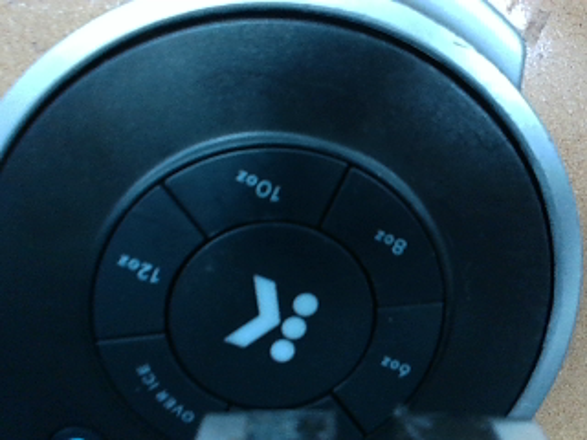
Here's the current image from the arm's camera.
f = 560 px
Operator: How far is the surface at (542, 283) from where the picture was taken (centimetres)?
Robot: About 10.8 cm.
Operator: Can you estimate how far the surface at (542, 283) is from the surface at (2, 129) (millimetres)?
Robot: About 100 mm, straight-line.
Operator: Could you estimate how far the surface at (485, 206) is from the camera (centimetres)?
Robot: The surface at (485, 206) sits about 10.2 cm away.
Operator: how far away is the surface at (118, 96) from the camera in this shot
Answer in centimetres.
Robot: I'd estimate 9.2 cm.
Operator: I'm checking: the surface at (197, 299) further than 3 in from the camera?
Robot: yep
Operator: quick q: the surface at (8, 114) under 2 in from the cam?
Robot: nope
